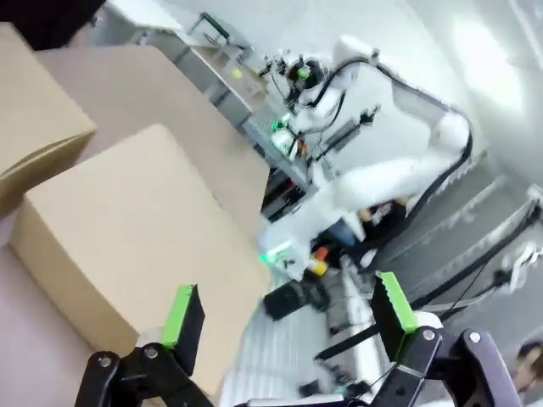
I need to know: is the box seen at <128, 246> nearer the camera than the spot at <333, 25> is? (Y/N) Y
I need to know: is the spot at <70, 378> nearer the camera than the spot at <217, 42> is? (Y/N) Y
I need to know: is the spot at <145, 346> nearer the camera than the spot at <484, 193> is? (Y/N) Y
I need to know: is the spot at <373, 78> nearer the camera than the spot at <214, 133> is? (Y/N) N
